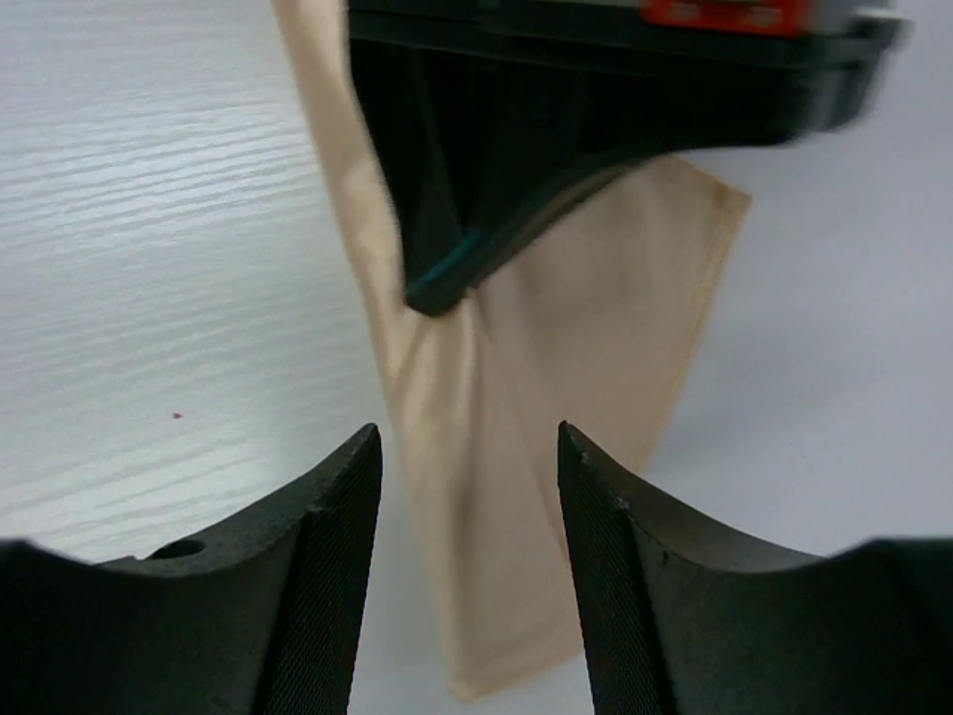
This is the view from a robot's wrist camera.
Taken left-right from the claw, the cloth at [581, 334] is located 43 millimeters to the right.
Along the gripper's pointing direction, the cloth lies ahead of the fingertips by 67 millimeters.
